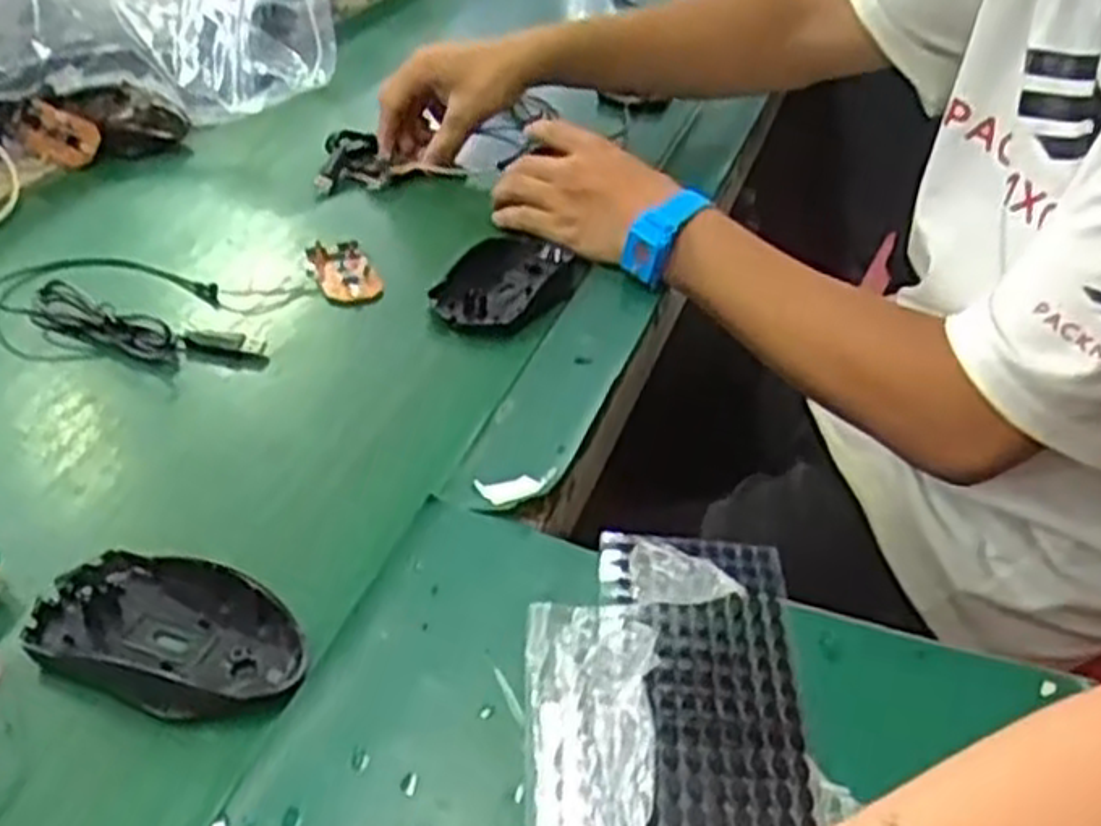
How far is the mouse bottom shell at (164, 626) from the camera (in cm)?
45.0
